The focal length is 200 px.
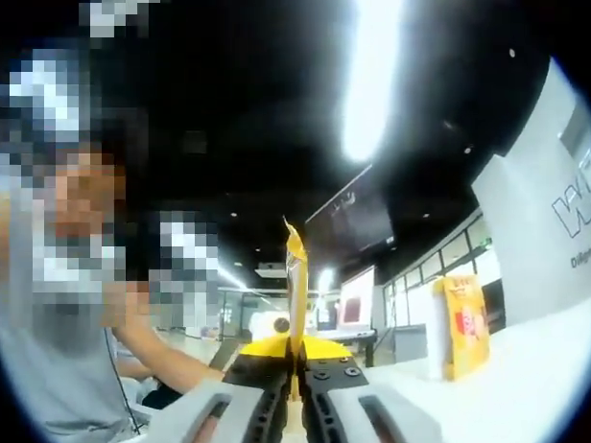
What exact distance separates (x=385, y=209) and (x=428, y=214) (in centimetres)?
286.8

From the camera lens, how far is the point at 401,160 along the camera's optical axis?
7.126 feet

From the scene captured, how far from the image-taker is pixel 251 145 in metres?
2.090

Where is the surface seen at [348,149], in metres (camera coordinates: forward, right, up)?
(2.085, 0.583, 0.812)

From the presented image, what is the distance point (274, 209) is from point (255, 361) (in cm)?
287.8

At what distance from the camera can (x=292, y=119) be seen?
1.847m

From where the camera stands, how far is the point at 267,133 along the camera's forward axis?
1977 millimetres

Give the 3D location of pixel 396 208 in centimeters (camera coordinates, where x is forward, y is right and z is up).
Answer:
(282.4, 155.0, 22.3)

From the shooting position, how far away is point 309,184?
253.6cm

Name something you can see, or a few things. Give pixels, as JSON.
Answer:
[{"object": "yellow bag", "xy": [463, 324]}]

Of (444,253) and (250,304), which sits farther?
(250,304)

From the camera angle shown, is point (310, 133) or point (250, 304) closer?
point (310, 133)

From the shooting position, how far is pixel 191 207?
282.1cm

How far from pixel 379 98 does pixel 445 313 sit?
1.793 metres

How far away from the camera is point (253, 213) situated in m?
2.994

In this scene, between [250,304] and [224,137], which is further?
[250,304]

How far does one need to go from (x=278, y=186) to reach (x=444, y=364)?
250.6 centimetres

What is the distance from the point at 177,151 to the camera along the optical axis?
202.6 cm
